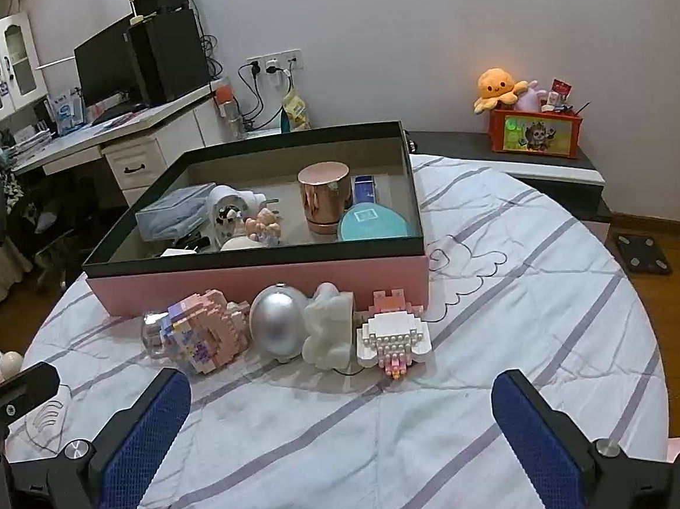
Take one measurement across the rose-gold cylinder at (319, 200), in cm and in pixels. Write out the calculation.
Physical size ≈ 3.9 cm
Edges: (302, 202), (348, 199)
Size in the image = √((348 - 302)² + (202 - 199)²) = 46 px
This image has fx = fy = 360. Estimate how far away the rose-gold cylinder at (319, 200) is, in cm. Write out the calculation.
Distance from the camera = focal length · physical size / size in the image = 360 · 3.9 / 46 = 30.5 cm
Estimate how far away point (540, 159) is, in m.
1.06
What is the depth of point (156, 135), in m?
1.07
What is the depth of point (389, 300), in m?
0.23
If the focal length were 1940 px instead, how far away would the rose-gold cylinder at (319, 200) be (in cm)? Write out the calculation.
Distance from the camera = focal length · physical size / size in the image = 1940 · 3.9 / 46 = 164.5 cm
